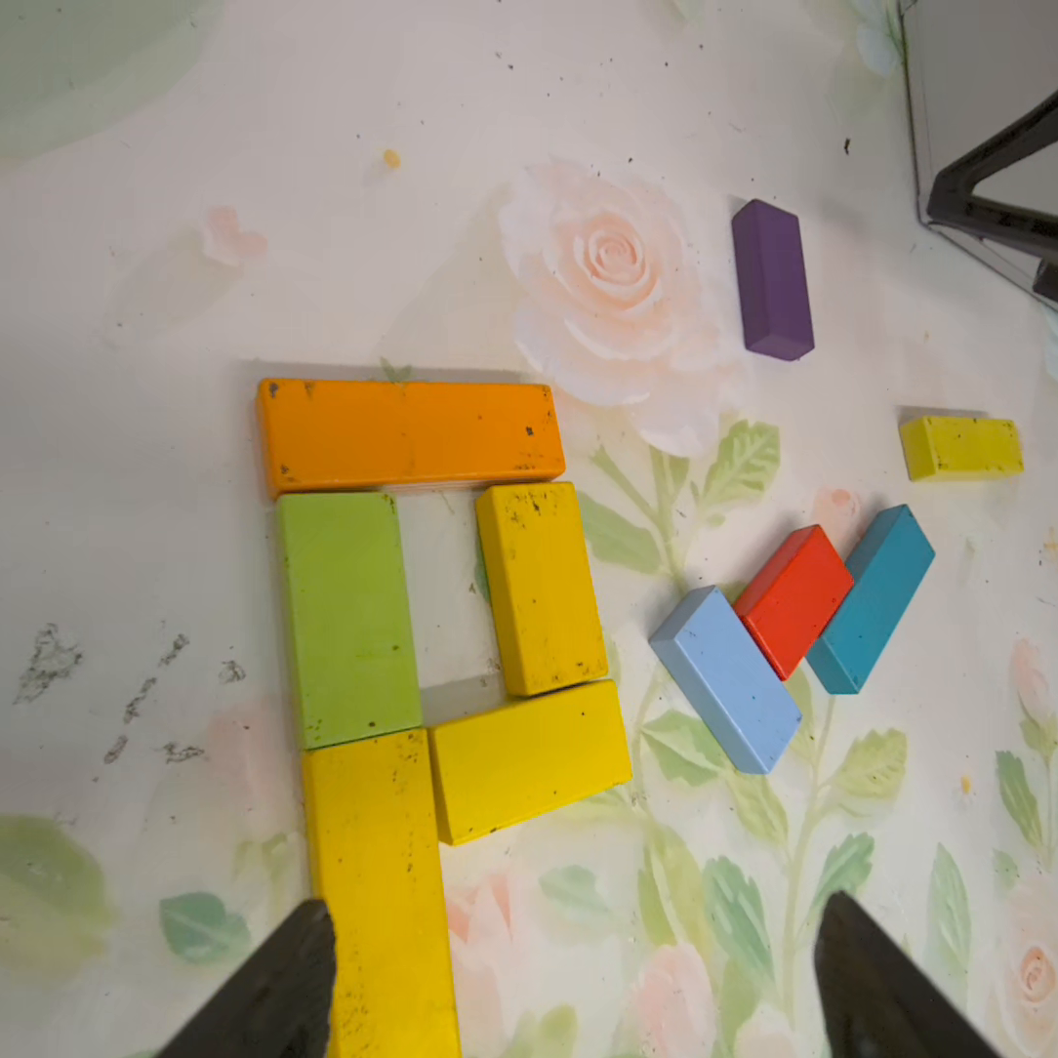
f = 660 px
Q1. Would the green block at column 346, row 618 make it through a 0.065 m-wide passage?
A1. Yep.

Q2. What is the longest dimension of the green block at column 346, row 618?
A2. About 0.061 m.

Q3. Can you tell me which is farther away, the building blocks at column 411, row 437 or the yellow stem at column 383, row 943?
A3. The building blocks.

